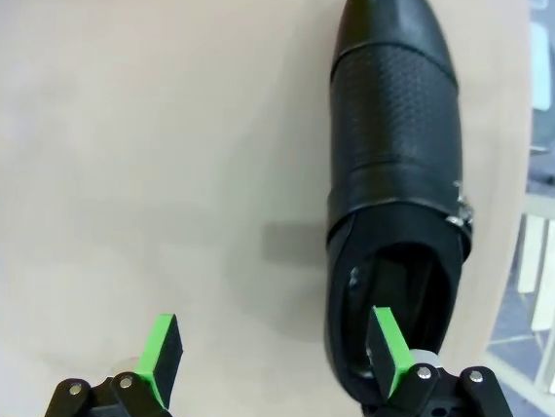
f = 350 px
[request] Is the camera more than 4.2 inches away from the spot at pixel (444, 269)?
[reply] yes
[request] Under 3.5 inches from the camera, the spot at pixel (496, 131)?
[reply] no
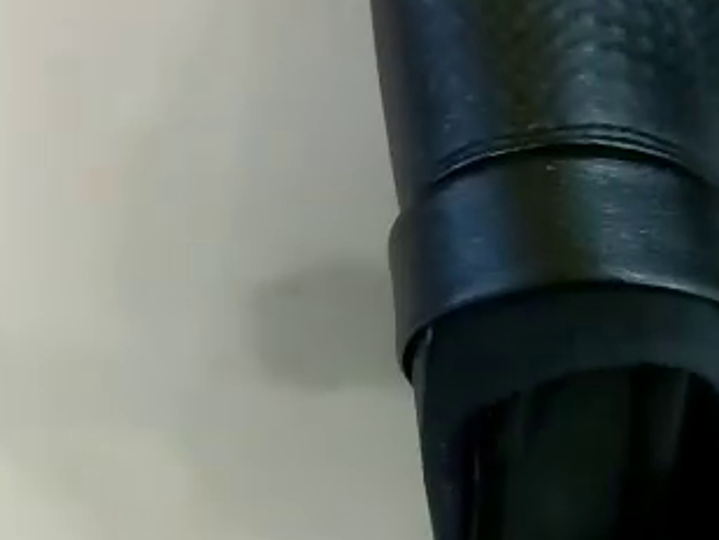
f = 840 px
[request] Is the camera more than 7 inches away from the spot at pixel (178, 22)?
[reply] yes
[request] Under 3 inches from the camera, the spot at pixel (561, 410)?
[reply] no
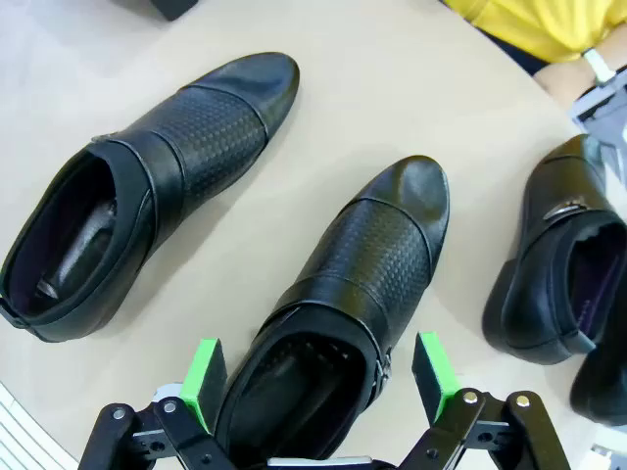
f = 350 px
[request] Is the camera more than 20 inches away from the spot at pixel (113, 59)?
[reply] no
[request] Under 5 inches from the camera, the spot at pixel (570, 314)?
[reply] no
